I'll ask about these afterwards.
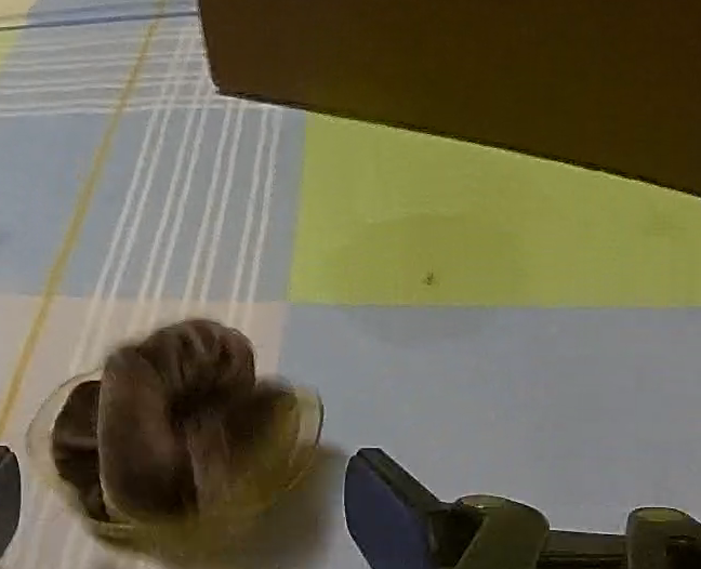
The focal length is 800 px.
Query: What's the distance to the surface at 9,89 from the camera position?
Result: ~0.325 m.
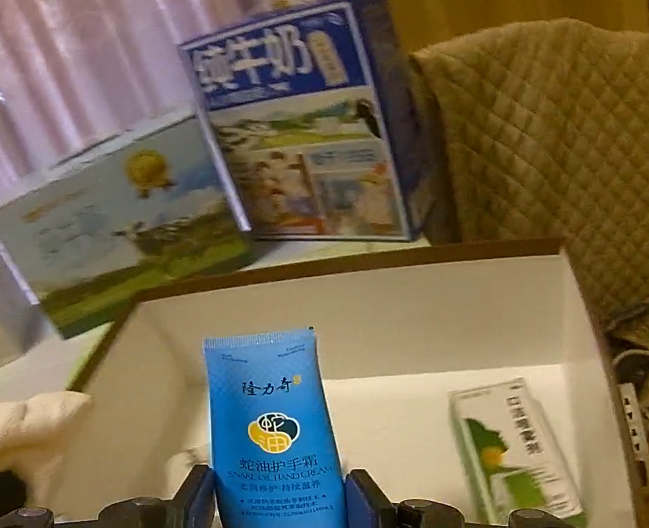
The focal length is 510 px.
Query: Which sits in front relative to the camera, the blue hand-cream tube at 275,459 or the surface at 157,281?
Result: The blue hand-cream tube at 275,459.
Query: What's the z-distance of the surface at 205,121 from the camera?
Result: ~0.601 m.
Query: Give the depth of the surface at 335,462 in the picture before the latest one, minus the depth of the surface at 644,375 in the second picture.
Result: -0.500 m.
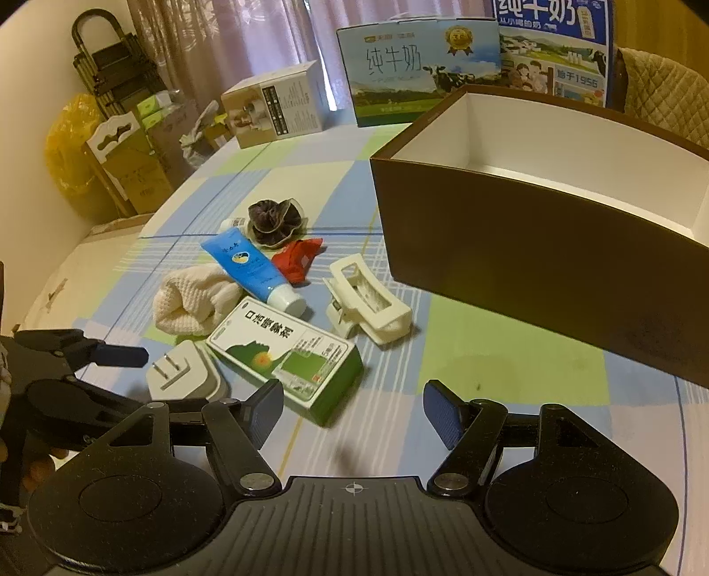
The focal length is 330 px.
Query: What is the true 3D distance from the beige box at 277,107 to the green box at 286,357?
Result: ~0.531 m.
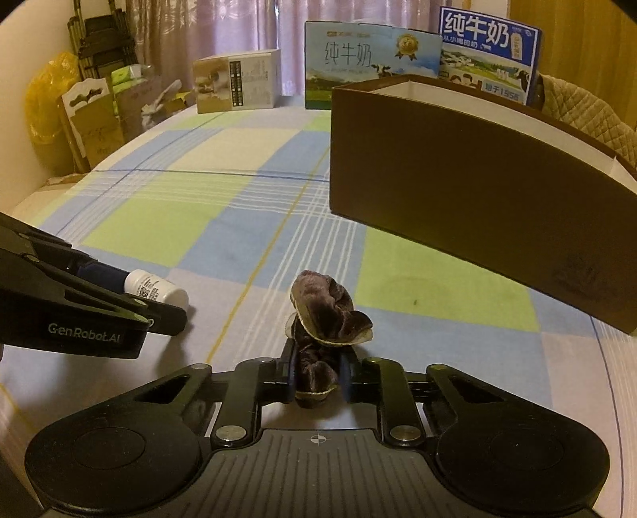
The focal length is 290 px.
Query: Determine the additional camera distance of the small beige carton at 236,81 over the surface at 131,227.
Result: ~0.255 m.
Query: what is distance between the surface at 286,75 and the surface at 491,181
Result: ~1.527 m.
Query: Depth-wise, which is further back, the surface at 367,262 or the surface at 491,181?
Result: The surface at 367,262.
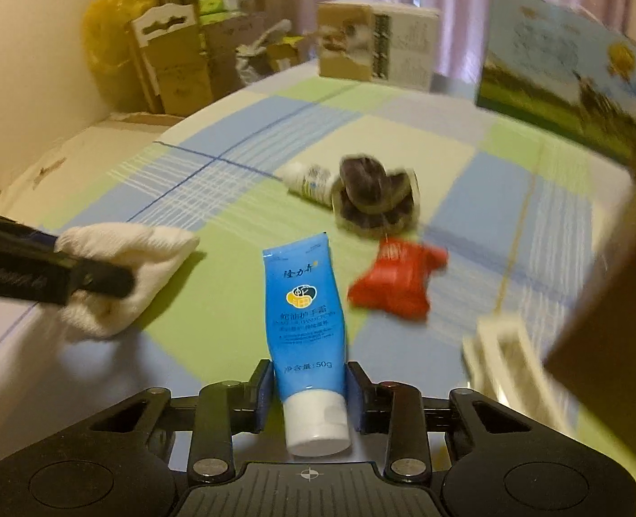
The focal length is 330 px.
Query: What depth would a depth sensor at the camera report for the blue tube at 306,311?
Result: ~0.151 m.
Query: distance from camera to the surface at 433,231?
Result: ~0.239 m.
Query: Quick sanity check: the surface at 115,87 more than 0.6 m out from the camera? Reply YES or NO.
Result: YES.
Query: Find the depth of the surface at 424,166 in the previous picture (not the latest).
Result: ~0.203 m.
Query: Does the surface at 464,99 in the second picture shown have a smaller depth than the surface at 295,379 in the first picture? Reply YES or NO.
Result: NO.
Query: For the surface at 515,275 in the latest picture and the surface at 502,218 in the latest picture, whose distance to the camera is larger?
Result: The surface at 502,218 in the latest picture.
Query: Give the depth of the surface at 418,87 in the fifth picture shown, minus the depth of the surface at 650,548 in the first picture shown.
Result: 0.370 m.
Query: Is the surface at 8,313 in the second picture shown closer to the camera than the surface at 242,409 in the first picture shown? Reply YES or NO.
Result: NO.
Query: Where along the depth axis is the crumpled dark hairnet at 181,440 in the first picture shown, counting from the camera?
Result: ~0.140 m.
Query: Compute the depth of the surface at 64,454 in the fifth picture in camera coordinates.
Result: ~0.045 m.
